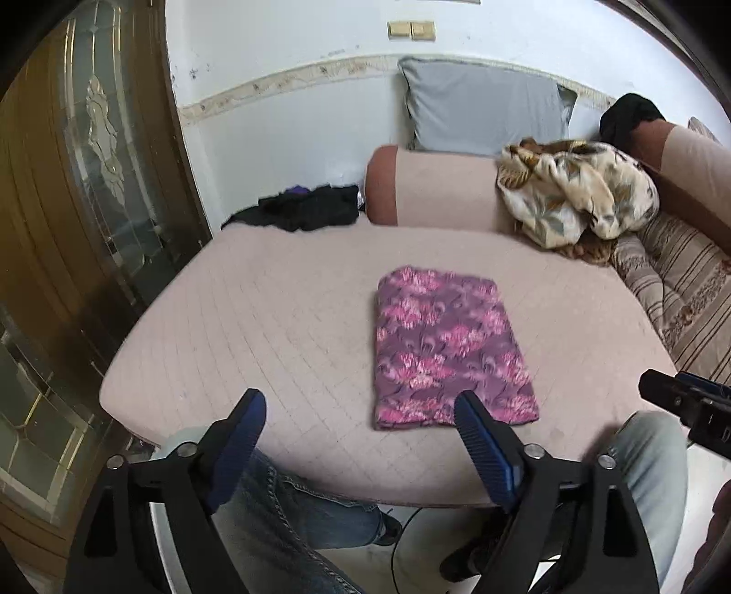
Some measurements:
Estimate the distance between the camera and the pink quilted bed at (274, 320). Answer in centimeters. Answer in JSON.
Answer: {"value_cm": 52.9}
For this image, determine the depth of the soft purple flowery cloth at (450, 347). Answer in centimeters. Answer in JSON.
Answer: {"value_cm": 40.2}
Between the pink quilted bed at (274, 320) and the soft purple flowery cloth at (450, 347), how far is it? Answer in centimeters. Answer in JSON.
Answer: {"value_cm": 32.9}
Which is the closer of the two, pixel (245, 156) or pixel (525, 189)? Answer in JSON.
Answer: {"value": "pixel (525, 189)"}
